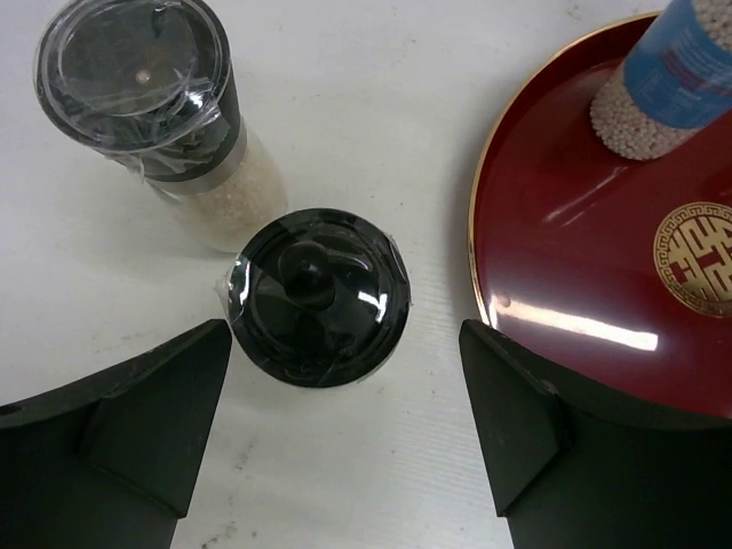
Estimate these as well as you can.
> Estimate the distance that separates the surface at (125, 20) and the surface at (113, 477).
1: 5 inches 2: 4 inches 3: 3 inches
1: 5 inches
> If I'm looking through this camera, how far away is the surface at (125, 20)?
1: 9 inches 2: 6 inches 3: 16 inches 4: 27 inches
2: 6 inches
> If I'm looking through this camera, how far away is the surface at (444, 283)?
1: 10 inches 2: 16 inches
1: 10 inches
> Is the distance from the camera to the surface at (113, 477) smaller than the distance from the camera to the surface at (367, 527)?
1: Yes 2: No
1: Yes
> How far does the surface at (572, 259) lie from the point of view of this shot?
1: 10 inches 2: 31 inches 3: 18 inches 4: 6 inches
1: 10 inches
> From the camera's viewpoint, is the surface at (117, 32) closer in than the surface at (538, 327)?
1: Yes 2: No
1: Yes
